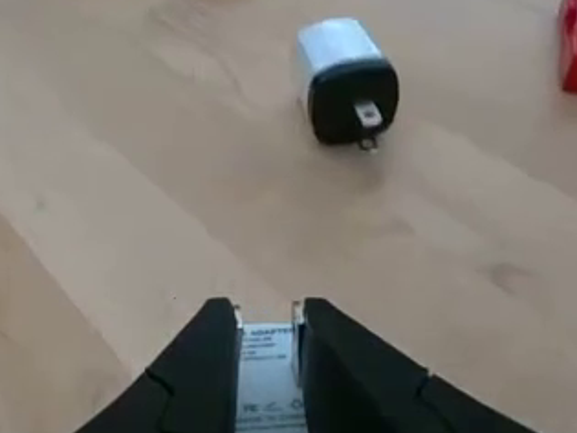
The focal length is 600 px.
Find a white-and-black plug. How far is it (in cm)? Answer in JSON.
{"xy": [348, 77], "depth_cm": 19.1}
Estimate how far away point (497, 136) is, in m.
0.208
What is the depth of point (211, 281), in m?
0.173
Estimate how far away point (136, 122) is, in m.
0.227
